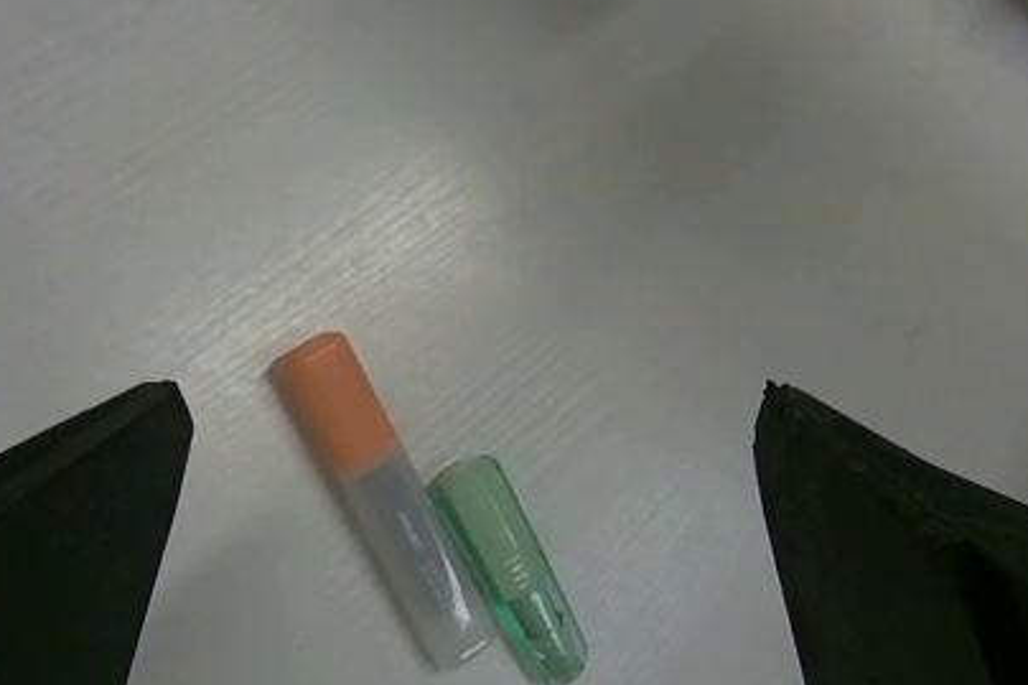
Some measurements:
Operator: Where along the depth axis is the orange highlighter at (324, 385), counting from the camera? (Unit: mm) Return JSON.
Robot: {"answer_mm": 319}
Operator: Where along the depth axis is the green highlighter at (477, 502), counting from the camera? (Unit: mm) Return JSON.
Robot: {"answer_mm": 338}
Operator: Tell me how wide the orange highlighter at (324, 385) is. (Unit: mm) Return JSON.
Robot: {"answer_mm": 24}
Operator: What's the grasp width for the green highlighter at (477, 502)? (Unit: mm) Return JSON.
Robot: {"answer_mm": 24}
Operator: Estimate which is larger: the orange highlighter at (324, 385) or the green highlighter at (477, 502). Return JSON.
Robot: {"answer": "orange highlighter"}
Operator: Please determine how far apart the orange highlighter at (324, 385) and the green highlighter at (477, 502) are. (Unit: mm) Return JSON.
Robot: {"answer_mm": 66}
